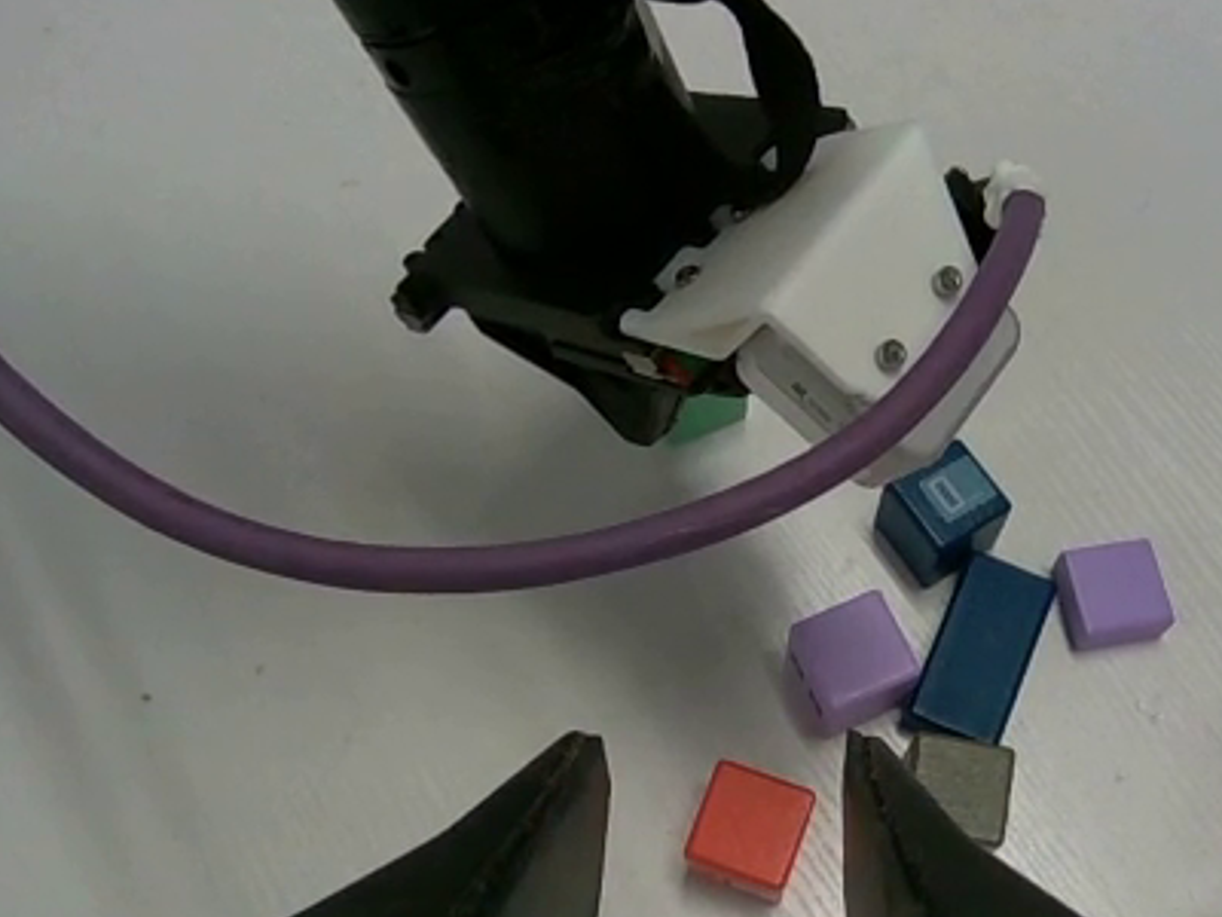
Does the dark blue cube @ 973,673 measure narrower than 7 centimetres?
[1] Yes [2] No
1
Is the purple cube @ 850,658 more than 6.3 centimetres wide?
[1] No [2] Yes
1
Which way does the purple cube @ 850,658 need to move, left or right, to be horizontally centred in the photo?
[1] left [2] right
1
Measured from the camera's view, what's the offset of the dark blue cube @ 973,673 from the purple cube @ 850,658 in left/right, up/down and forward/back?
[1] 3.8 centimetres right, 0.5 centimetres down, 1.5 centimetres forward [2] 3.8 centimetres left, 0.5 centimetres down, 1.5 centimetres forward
1
